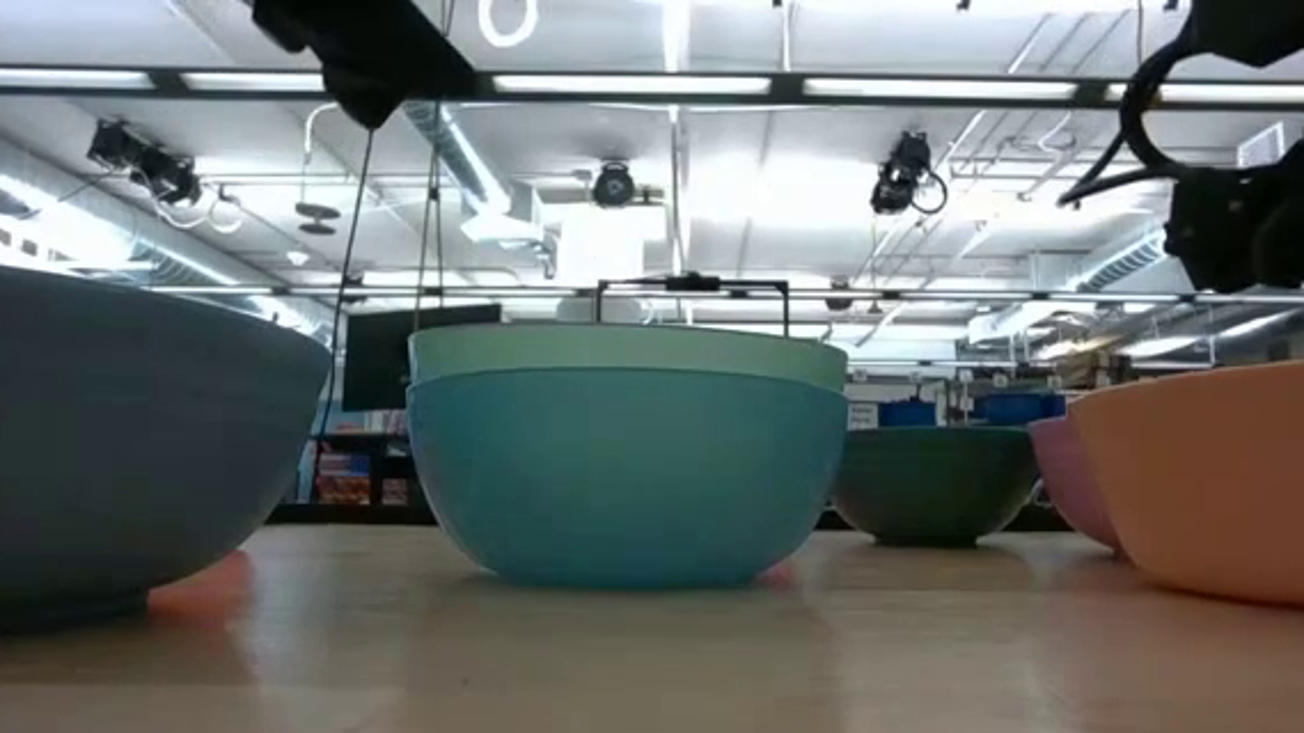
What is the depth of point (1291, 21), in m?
0.239
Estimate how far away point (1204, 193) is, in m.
0.301
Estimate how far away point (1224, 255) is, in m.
0.312
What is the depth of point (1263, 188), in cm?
29.2
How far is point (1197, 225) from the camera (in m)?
0.303
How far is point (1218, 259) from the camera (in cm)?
31.4
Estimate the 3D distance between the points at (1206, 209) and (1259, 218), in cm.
1.8
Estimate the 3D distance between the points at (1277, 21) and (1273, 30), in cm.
1.1
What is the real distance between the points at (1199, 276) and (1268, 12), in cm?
11.4
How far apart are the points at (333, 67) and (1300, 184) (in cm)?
42.3
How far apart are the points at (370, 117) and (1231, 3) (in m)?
0.406
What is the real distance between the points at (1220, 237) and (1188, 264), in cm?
2.8
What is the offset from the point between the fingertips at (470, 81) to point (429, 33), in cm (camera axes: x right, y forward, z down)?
-1.5, -1.3, -1.6
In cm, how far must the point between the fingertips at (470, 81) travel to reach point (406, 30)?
3.3
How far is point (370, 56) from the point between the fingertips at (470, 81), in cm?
4.4
